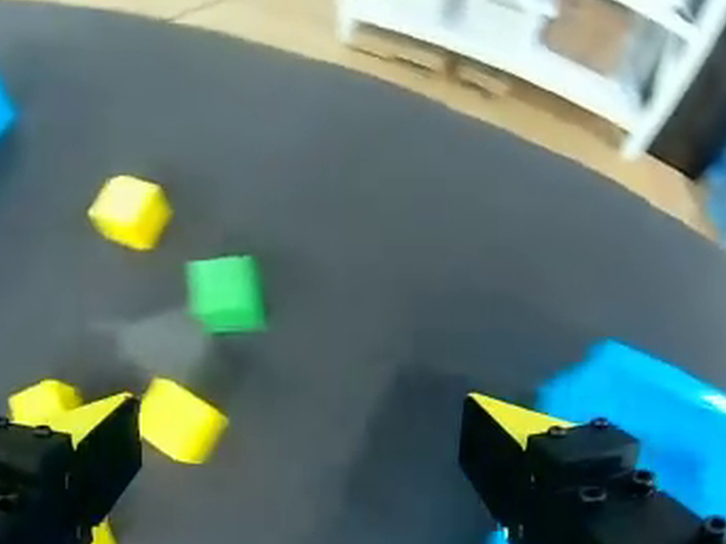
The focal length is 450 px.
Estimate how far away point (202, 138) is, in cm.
30.7
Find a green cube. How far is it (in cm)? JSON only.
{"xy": [225, 282], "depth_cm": 22.1}
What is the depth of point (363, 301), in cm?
24.7
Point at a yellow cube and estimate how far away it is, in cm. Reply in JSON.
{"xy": [130, 212], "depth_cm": 24.4}
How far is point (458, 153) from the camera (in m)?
0.30
